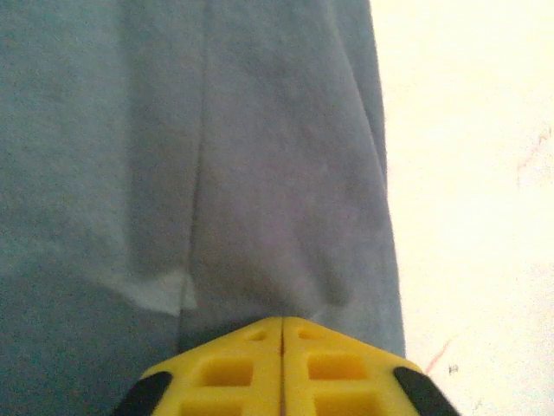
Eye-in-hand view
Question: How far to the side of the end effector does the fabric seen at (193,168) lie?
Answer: 24mm left to line up with the fabric seen at (193,168).

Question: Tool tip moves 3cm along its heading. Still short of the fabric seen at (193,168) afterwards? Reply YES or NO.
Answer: NO.

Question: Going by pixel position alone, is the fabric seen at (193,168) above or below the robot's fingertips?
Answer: In the picture, the fabric seen at (193,168) is above the robot's fingertips.

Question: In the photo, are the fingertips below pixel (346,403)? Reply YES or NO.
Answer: NO.

